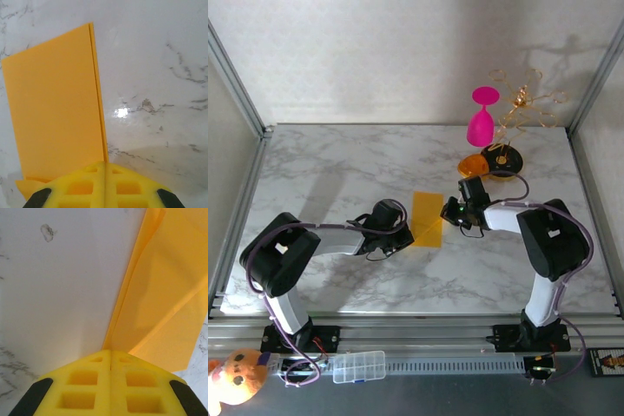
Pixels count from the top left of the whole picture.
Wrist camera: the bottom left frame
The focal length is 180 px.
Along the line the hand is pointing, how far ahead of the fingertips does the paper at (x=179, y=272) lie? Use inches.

1.4 in

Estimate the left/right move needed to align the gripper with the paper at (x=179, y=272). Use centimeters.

right 4.0 cm

